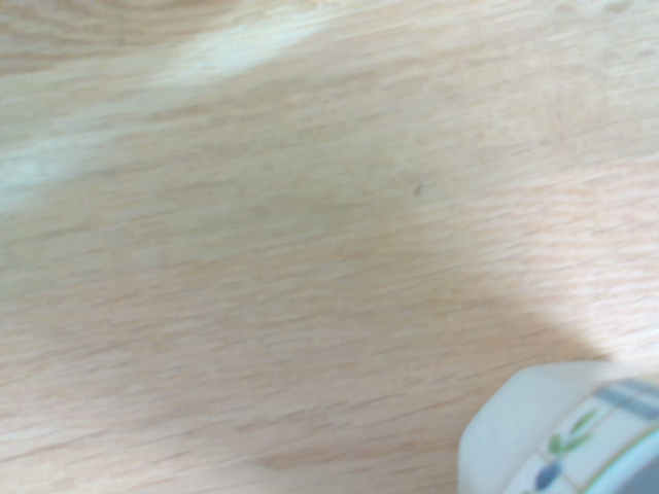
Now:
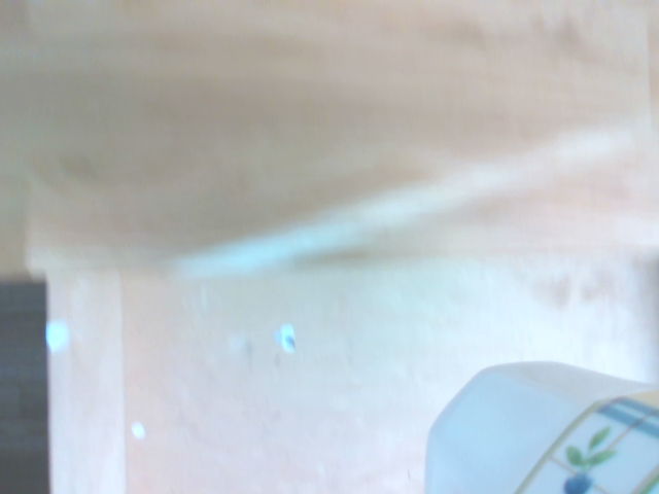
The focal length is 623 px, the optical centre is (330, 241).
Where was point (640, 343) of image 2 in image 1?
out of view
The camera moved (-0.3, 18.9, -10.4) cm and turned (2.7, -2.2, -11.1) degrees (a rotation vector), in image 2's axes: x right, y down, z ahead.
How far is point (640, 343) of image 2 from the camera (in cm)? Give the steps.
In image 1: out of view, so can't triangulate
Depth by eye ~ 36.4 cm
